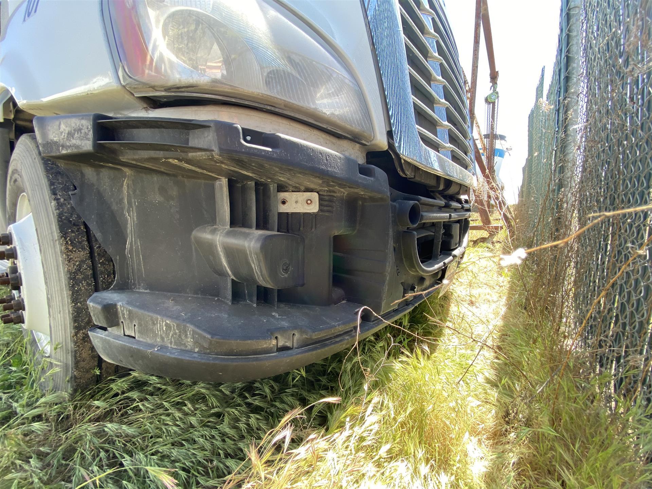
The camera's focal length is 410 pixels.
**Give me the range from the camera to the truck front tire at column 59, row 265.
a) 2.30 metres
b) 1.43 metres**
b

